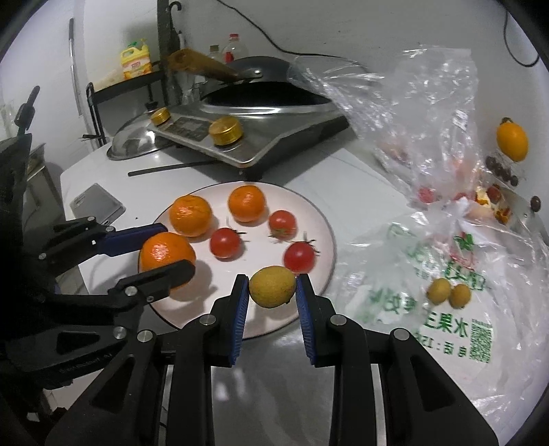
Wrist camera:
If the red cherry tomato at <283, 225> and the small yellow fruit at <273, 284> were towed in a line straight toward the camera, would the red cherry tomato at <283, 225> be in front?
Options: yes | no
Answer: no
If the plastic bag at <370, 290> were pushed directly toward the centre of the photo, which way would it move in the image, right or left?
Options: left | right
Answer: left
